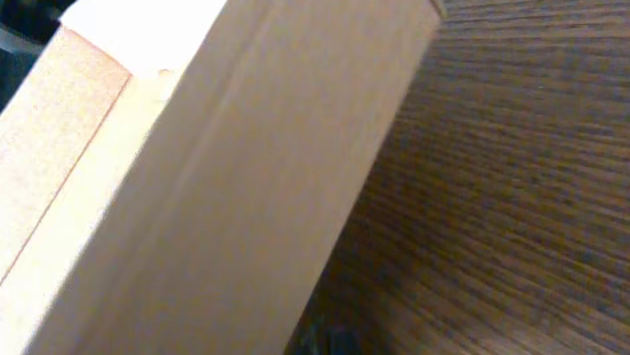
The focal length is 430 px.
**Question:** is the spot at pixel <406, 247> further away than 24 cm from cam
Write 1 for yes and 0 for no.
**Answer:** 0

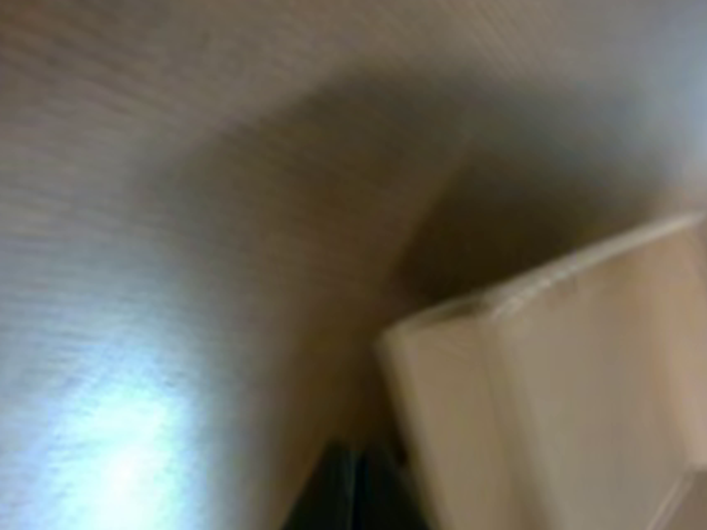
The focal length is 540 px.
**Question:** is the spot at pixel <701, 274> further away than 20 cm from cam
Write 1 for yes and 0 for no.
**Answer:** 1

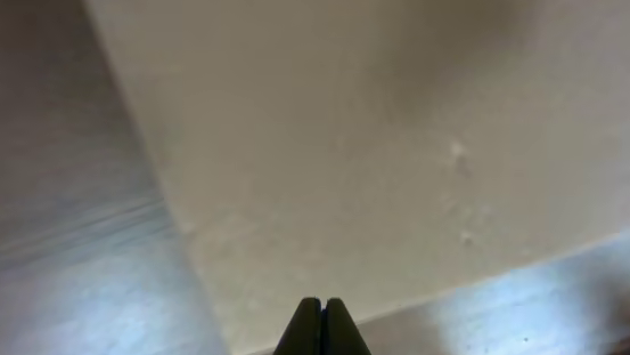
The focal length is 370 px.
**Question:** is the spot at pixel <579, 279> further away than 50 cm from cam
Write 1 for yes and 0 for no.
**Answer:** 0

